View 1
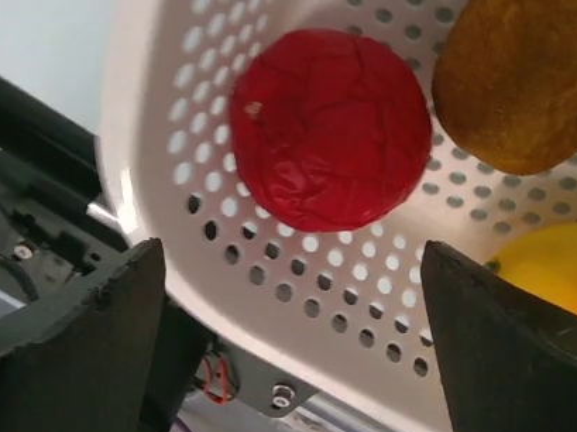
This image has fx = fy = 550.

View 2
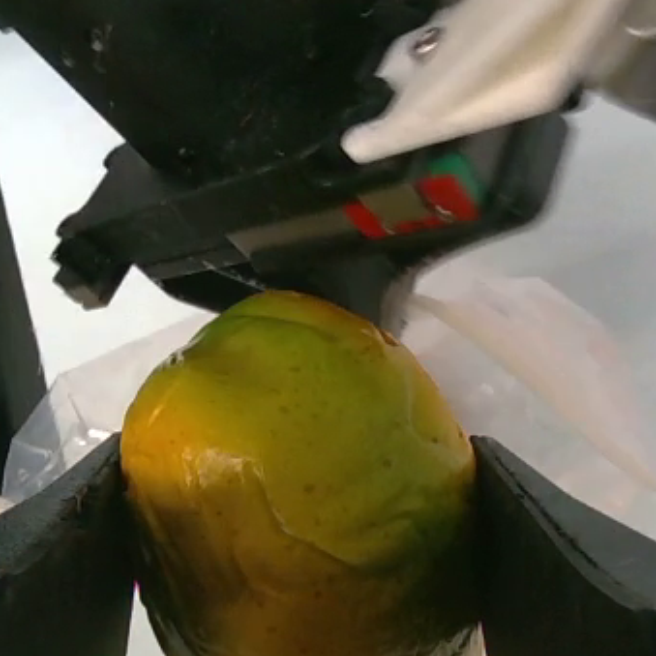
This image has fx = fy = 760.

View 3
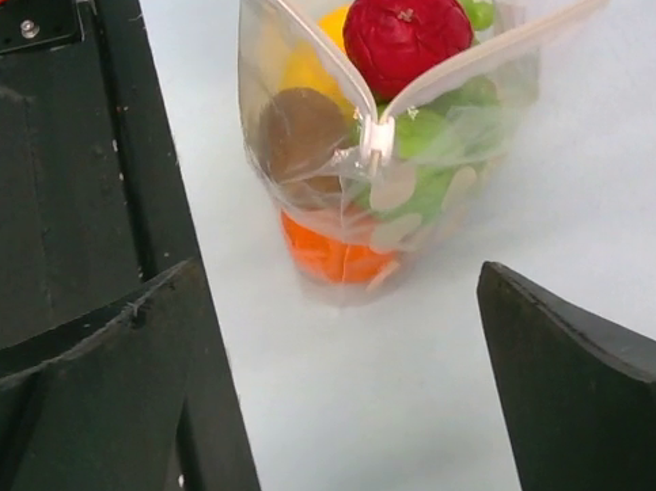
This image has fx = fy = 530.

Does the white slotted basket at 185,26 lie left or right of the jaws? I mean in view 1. left
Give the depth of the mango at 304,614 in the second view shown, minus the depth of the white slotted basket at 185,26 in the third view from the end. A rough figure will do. -2cm
